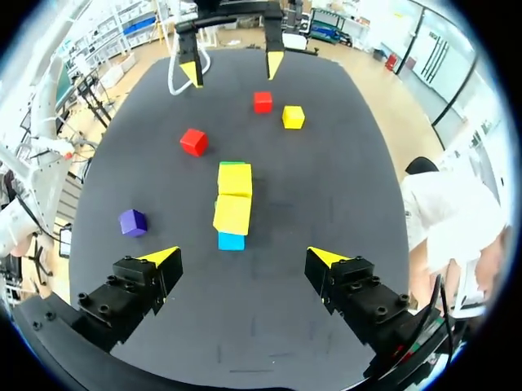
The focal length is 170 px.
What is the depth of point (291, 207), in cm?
24.1
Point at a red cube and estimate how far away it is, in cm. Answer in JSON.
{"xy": [262, 98], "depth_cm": 28.9}
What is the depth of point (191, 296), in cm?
19.0
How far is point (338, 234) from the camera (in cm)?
22.5
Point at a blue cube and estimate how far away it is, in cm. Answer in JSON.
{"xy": [229, 242], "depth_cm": 19.4}
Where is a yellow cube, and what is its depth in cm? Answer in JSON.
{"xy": [292, 113], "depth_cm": 27.3}
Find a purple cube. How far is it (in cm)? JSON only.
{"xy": [133, 221], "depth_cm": 19.6}
